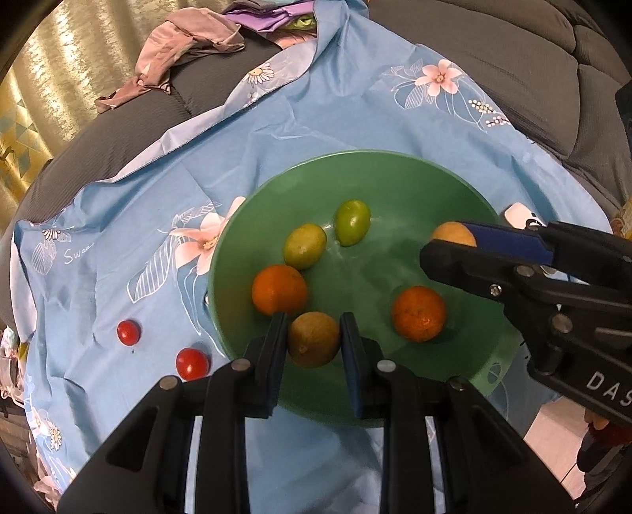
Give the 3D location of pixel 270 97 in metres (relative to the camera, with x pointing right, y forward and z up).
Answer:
(-0.098, 0.425, 0.340)

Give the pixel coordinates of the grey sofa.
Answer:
(513,51)

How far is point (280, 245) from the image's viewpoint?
21.6 centimetres

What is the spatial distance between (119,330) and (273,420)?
20.0 centimetres

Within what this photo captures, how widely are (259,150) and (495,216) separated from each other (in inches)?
12.26

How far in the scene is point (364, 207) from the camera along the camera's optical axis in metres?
0.222

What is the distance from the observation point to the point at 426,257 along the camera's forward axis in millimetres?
96

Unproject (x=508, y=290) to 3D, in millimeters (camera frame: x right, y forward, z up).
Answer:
(63, 62, -11)

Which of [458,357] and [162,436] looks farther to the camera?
[458,357]

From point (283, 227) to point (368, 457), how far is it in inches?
7.92

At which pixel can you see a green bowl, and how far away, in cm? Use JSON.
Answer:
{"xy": [395, 170], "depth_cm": 19.7}

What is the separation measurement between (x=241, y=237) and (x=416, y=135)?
13.12 inches

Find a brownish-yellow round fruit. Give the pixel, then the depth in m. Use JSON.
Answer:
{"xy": [314, 342], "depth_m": 0.101}

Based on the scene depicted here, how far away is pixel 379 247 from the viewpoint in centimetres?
22.6

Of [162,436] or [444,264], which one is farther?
[444,264]

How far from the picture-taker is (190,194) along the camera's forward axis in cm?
31.7

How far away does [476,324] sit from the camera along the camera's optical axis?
13.3 cm

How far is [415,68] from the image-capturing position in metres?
0.399

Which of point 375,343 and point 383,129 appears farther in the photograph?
point 383,129

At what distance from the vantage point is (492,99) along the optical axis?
1.157 ft
